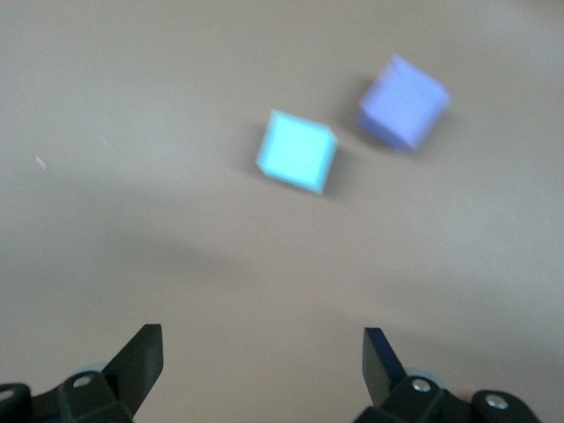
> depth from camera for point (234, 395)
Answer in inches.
16.1 in
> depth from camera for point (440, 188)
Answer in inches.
15.3 in
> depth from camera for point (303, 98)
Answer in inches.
15.7 in
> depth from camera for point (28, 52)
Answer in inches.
16.7 in
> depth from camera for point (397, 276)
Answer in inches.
15.5 in
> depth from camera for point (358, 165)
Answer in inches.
15.6 in
